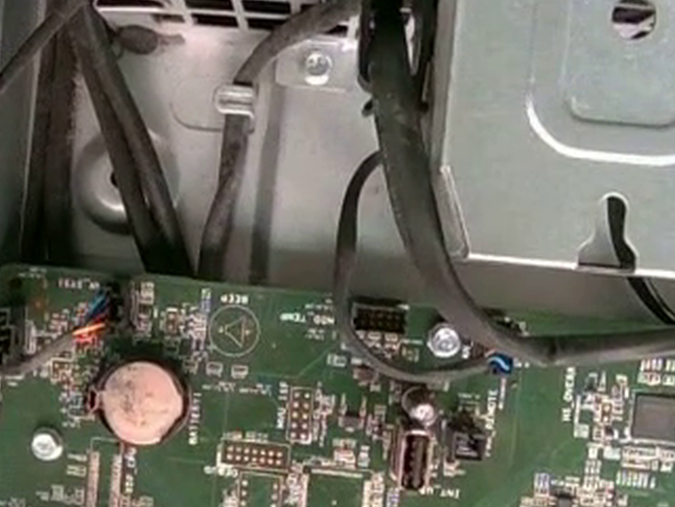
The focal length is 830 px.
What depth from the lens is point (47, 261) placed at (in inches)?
8.42

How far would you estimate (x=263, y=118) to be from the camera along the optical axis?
0.22 metres

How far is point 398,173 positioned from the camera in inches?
5.07

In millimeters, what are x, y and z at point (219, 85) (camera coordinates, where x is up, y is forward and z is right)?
(42, 212, -30)

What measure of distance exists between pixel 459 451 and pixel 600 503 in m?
0.04

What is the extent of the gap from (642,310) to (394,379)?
0.07 metres

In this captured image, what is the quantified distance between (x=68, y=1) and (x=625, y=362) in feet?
0.51

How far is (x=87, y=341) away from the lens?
18.0cm

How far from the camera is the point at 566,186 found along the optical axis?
4.76 inches

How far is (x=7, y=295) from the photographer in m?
0.20

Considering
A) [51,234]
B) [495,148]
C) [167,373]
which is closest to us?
[495,148]

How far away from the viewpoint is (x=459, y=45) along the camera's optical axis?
12.1 cm

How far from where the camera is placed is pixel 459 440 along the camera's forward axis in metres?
0.20

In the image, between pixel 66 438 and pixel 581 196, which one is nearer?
pixel 581 196

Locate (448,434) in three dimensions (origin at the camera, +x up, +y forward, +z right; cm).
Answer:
(-4.3, 19.7, 2.6)

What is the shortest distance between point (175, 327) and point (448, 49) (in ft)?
0.35

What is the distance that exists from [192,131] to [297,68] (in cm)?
3.2

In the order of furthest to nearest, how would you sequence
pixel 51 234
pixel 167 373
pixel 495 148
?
pixel 51 234
pixel 167 373
pixel 495 148

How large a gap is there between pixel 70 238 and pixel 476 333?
0.381 feet

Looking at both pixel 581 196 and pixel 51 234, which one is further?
pixel 51 234

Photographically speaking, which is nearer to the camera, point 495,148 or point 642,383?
point 495,148

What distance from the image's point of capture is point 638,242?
12.1 cm

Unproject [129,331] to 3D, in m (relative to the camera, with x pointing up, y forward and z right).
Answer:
(-0.019, 0.200, -0.051)
